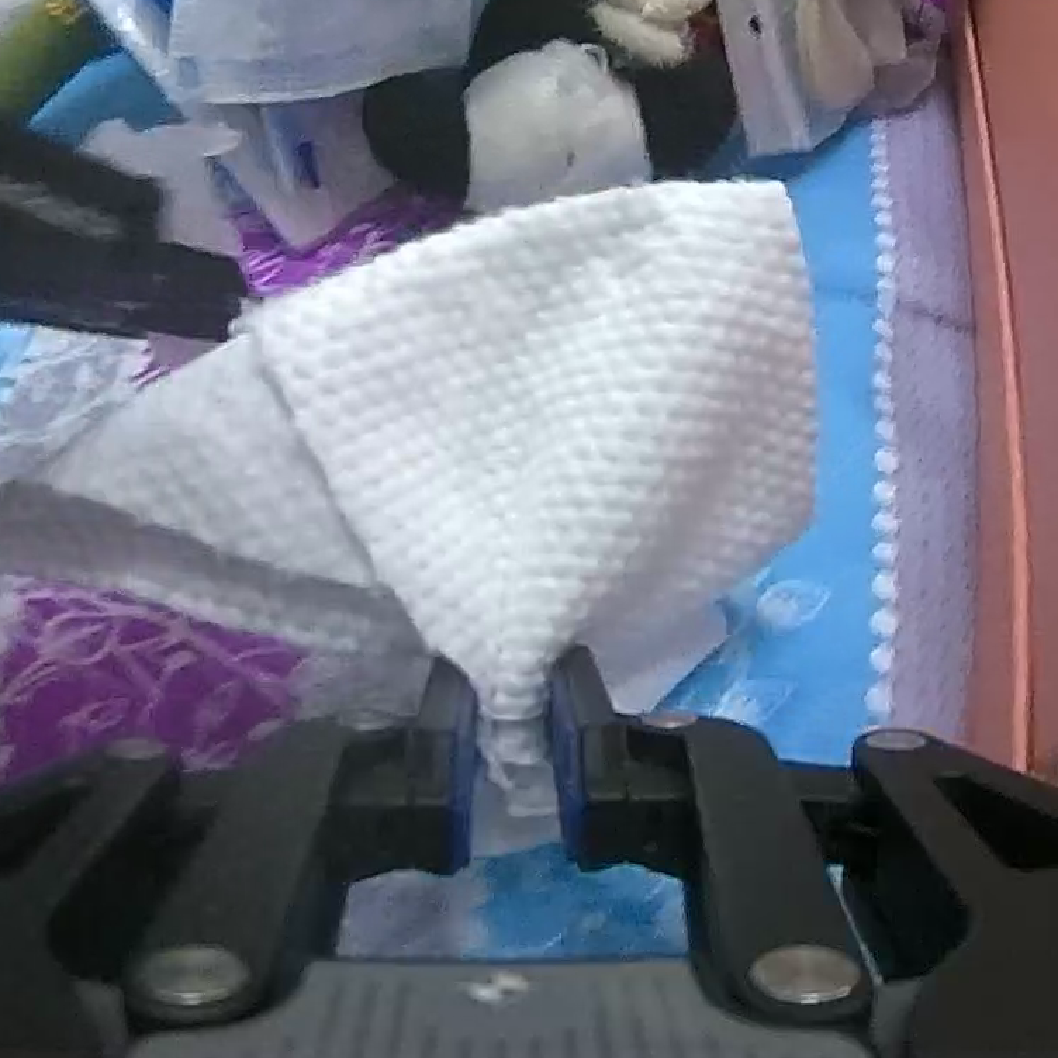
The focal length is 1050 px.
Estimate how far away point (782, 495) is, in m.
0.15
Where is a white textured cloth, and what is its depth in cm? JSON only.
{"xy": [528, 434], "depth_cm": 14.4}
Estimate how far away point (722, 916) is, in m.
0.06
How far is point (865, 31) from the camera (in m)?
0.31
